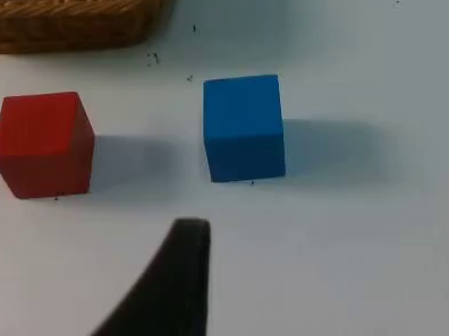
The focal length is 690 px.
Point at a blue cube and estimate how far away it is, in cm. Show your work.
Pixel: (242, 106)
Edges: (238, 78), (247, 179)
Span in pixels = sqrt((247 - 238)^2 + (179 - 78)^2) = 101 px
Real span: about 6.8 cm
Distance from the camera = focal length * real span / span in pixels = 690 * 6.8 / 101 = 46.5 cm
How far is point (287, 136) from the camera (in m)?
0.487
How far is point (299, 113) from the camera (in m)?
0.499
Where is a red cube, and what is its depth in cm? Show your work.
Pixel: (42, 148)
Edges: (39, 95), (46, 196)
Span in pixels = sqrt((46 - 39)^2 + (196 - 95)^2) = 101 px
Real span: about 6.8 cm
Distance from the camera = focal length * real span / span in pixels = 690 * 6.8 / 101 = 46.5 cm
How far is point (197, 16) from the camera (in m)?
0.572
